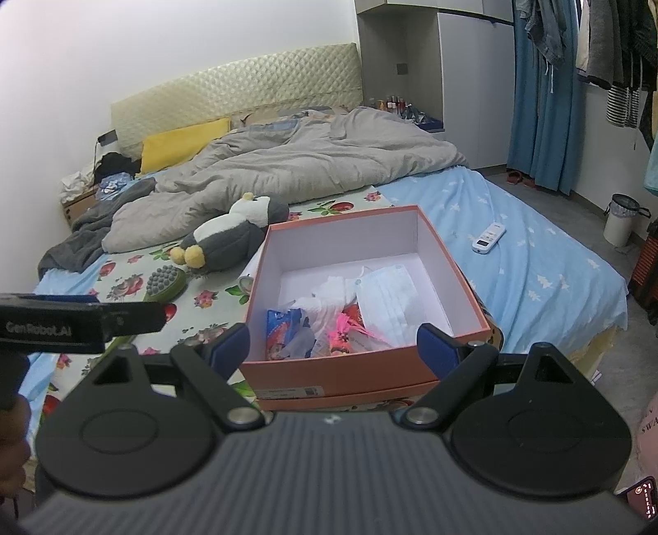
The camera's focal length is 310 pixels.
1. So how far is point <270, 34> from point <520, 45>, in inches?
73.0 in.
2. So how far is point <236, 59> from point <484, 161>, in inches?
79.8 in.
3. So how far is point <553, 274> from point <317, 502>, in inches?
26.8 in.
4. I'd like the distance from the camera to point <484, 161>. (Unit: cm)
216.5 cm.
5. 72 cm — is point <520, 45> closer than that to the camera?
No.
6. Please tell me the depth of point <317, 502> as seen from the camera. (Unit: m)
0.035 m.
